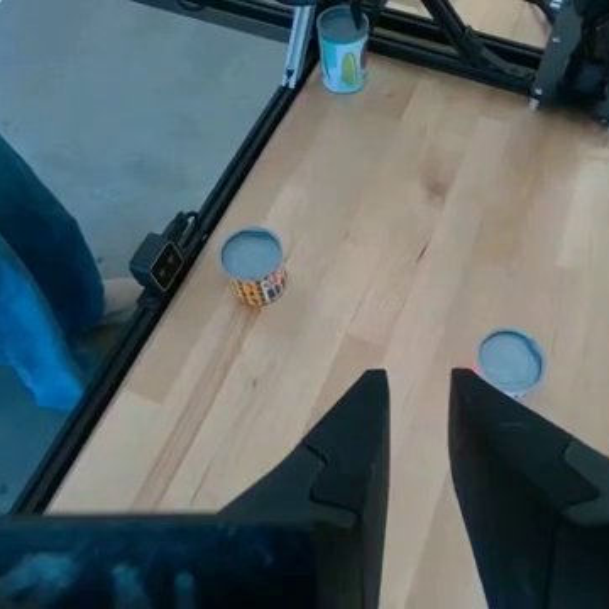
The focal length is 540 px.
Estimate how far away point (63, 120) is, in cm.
189.4
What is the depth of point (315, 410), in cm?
54.1
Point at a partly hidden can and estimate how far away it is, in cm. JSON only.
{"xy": [252, 254], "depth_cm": 55.9}
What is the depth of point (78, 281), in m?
1.249
